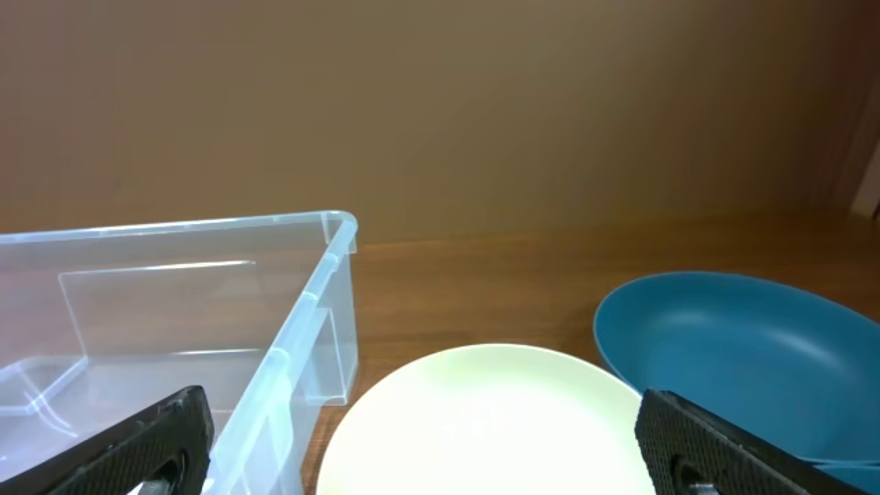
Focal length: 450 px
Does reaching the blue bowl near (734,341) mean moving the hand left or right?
right

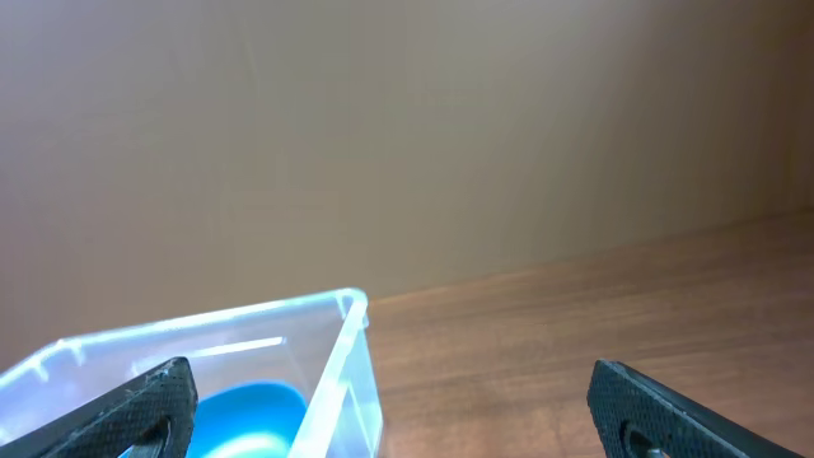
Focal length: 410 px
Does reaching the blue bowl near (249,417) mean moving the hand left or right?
left

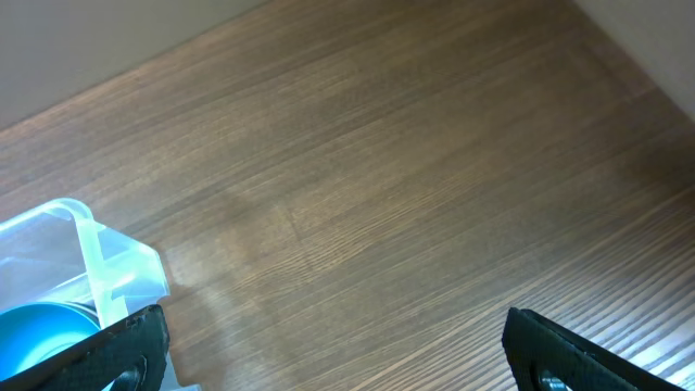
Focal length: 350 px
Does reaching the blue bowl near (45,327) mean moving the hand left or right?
left

